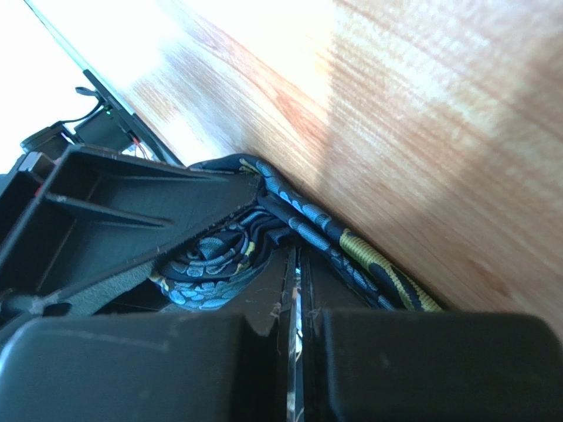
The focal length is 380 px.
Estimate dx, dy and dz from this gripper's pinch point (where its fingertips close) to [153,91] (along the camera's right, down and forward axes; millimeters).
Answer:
(-83, -89, 80)

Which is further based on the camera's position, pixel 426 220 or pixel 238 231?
pixel 238 231

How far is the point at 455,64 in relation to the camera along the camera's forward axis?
42 mm

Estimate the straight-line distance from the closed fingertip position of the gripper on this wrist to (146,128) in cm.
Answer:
38.1

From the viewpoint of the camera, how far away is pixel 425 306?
93 mm

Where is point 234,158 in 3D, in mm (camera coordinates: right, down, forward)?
(-18, -21, 150)

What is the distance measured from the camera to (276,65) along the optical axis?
0.077 m

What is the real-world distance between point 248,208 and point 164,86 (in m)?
0.096

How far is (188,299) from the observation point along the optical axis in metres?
0.142

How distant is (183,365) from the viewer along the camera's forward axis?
0.032 m

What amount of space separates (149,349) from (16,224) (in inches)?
5.91

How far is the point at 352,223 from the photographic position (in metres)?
0.105

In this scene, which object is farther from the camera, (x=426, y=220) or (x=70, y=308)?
(x=70, y=308)

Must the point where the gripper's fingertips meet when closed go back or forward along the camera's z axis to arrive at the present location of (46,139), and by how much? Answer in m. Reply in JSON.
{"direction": "forward", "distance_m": 0.346}

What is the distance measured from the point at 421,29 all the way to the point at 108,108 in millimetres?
566

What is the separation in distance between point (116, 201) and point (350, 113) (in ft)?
0.384

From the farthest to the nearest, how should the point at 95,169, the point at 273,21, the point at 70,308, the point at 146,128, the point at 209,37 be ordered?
the point at 146,128 → the point at 95,169 → the point at 70,308 → the point at 209,37 → the point at 273,21

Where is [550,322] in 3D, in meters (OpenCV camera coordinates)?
(0.045, 0.018, 0.060)

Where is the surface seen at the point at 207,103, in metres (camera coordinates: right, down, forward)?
(-0.028, -0.041, 0.145)

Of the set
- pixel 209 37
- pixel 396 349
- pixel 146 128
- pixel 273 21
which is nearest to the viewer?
pixel 396 349

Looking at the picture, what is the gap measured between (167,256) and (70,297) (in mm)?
33

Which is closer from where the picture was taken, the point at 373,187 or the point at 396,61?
the point at 396,61

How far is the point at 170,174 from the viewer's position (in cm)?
15.1

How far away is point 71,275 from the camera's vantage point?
0.458 feet

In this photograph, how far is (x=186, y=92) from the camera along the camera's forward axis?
0.530ft

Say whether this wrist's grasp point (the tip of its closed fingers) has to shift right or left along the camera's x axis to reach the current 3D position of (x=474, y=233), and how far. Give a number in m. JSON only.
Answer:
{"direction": "right", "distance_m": 0.025}

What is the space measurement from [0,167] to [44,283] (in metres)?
0.815
